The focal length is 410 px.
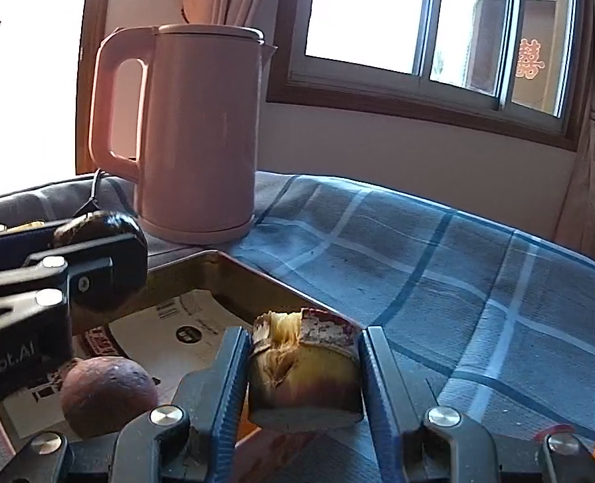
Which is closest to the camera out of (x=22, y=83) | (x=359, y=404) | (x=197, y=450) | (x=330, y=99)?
(x=197, y=450)

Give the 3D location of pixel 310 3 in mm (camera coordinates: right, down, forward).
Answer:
(39, -716, 1080)

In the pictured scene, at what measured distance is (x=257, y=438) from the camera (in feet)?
0.51

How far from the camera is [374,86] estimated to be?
1.32m

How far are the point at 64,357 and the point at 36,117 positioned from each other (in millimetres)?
1161

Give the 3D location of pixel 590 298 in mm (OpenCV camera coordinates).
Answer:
(287, 58, 322)

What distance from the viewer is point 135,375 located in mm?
176

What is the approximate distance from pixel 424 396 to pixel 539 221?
90.62 inches

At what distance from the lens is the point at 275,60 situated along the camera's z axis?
1.10m

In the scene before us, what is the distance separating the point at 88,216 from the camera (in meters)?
0.15

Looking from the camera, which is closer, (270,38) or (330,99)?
(270,38)

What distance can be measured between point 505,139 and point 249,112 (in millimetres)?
1589

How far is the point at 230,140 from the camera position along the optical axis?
40.8 cm

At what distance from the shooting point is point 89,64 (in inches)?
35.57

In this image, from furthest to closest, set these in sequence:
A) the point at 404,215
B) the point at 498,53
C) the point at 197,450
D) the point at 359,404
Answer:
the point at 498,53 → the point at 404,215 → the point at 359,404 → the point at 197,450

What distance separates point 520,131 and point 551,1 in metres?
0.81

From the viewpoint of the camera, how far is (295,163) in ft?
4.13

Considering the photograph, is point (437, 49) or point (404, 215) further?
point (437, 49)

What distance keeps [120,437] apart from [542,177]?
2.24 metres

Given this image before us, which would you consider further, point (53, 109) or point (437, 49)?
point (437, 49)

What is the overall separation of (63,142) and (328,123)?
0.81m

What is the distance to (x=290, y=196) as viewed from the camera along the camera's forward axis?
0.50m

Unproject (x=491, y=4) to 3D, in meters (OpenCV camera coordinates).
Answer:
(0.858, -1.041, 1.431)
